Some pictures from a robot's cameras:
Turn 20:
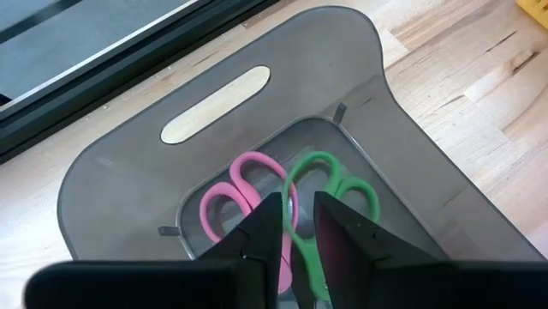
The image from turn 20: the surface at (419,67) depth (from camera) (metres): 0.20
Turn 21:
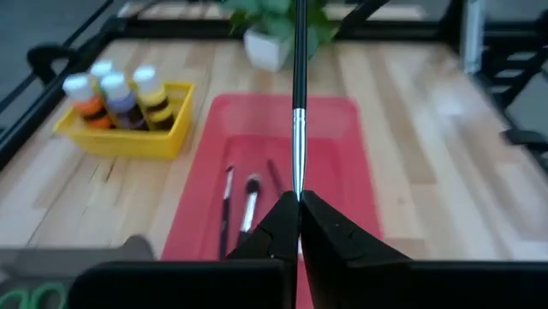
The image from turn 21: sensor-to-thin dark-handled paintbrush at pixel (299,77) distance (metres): 0.12
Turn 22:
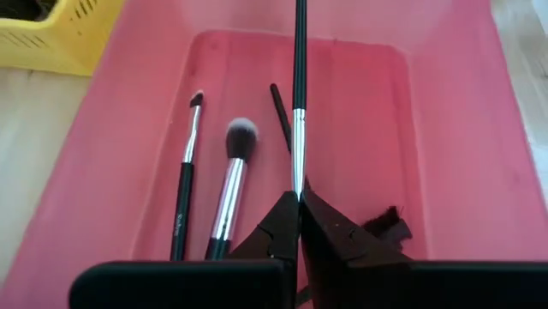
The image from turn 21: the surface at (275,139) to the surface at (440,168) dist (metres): 0.23
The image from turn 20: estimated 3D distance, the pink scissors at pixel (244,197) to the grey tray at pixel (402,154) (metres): 0.11
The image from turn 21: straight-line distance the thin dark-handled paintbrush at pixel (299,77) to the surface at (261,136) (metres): 0.30
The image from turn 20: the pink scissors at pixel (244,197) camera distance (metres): 0.16
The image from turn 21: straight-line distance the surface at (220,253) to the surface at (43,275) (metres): 0.18
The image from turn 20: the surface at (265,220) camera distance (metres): 0.08
